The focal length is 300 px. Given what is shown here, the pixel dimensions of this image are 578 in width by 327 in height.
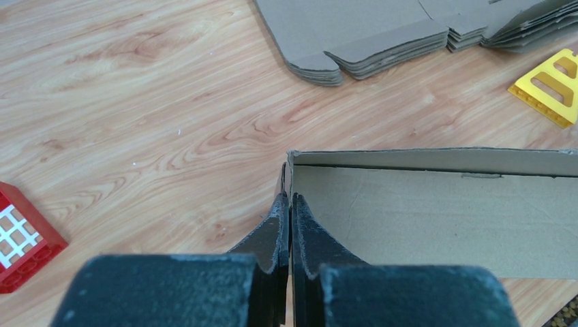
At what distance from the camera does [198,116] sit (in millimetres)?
377

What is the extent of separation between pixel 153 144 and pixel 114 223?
10.0 cm

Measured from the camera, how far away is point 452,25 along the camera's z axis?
42.7 cm

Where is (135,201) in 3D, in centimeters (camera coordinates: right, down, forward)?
(-18.1, 4.1, 33.5)

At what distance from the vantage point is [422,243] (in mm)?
183

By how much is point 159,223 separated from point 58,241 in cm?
9.8

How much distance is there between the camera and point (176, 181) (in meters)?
0.346

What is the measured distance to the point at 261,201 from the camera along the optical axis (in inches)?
13.67

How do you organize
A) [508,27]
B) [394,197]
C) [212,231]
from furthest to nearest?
1. [508,27]
2. [212,231]
3. [394,197]

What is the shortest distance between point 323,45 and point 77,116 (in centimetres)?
33.3

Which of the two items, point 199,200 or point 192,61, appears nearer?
point 199,200

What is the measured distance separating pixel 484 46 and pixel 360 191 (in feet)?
1.394

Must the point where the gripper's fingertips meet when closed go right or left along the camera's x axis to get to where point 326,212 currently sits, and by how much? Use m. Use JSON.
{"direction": "right", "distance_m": 0.021}

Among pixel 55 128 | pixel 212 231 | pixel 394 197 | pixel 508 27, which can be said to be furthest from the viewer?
pixel 508 27

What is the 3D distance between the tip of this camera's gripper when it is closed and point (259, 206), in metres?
0.202

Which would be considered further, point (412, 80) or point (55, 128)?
point (412, 80)

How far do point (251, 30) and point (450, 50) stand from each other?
0.994ft

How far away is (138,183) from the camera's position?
0.342 m

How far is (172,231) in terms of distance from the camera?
327 millimetres

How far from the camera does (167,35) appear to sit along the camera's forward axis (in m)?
0.414

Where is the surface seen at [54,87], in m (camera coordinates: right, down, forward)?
(-0.307, -0.101, 0.373)

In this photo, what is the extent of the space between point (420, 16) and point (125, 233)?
0.501 meters

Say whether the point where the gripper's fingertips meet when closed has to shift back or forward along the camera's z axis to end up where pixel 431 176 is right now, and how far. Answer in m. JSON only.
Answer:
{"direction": "forward", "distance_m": 0.041}

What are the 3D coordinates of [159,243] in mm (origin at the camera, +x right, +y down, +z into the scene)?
(-148, 85, 322)

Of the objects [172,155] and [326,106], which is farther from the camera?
[326,106]

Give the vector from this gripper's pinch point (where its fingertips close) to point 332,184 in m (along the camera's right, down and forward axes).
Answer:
(0.025, -0.006, 0.034)

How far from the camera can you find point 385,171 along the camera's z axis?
7.44 inches
